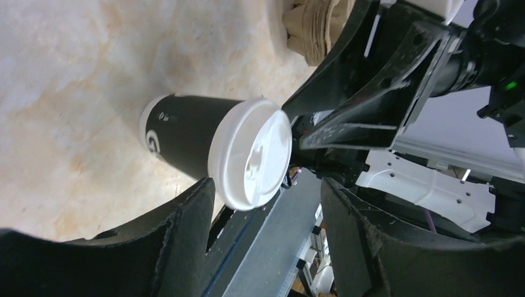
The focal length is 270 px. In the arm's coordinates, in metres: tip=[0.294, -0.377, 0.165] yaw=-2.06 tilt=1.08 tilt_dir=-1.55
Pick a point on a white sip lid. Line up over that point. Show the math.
White sip lid: pixel (250, 150)
Spot straight below the gripper: (113, 133)
Error right in the image ≈ 0.021 m
Error up in the image ≈ 0.005 m, ignoring height (the point only appears below the landing spot because of the viewpoint)
Image right, in the arm's axes = (cos(yaw), sin(yaw)) = (cos(-2.06), sin(-2.06)) = (-0.470, -0.883)
Image up, in the arm's axes = (-sin(yaw), cos(yaw)) = (0.883, -0.470)
Move = error right * image right + error up * image up = 0.021 * (-0.470, -0.883) + 0.005 * (0.883, -0.470) = (-0.005, -0.021) m
New position = tip + move = (0.294, -0.377) + (-0.005, -0.021) = (0.289, -0.398) m
Distance to move = sqrt((-0.005)^2 + (-0.021)^2) = 0.022 m
Lined up before the move (within 0.02 m)? 0.022 >= 0.02, so no
